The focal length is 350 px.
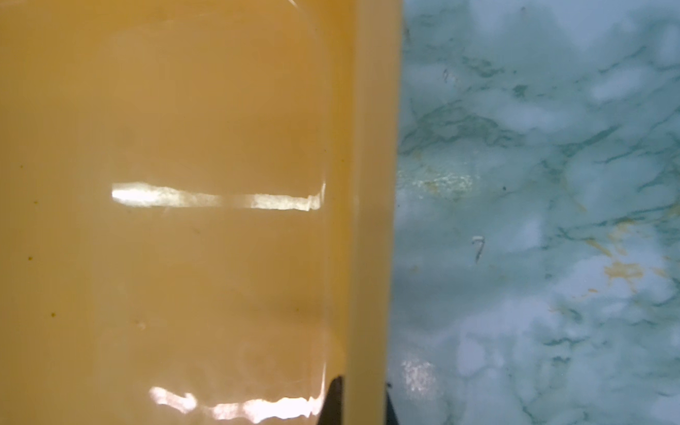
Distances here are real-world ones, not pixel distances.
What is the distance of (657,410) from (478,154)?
115 mm

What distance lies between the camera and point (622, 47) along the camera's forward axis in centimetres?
10.6

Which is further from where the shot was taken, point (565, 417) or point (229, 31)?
point (565, 417)

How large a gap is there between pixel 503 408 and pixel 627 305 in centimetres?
5.7

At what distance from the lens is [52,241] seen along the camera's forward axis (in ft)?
0.400

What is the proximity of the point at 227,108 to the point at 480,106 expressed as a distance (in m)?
0.082

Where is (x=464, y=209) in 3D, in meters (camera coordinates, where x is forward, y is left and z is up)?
(0.118, -0.043, 0.001)

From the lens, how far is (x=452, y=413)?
0.132 metres

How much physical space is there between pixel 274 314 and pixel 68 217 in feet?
0.251

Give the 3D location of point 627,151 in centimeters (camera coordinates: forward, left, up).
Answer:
(11.2, -9.6, 1.9)

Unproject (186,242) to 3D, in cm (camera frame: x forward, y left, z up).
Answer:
(12.0, 5.2, -1.0)

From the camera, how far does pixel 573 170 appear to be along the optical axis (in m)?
0.114

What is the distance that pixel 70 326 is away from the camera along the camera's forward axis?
0.127 m

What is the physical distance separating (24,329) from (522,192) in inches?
7.10

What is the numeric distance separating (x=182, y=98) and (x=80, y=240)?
0.059m

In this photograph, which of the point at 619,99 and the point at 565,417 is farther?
the point at 565,417

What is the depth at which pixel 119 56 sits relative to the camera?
4.35 inches

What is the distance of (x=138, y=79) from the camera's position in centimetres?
11.1

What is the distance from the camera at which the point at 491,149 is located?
11.4 cm

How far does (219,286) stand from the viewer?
122 mm
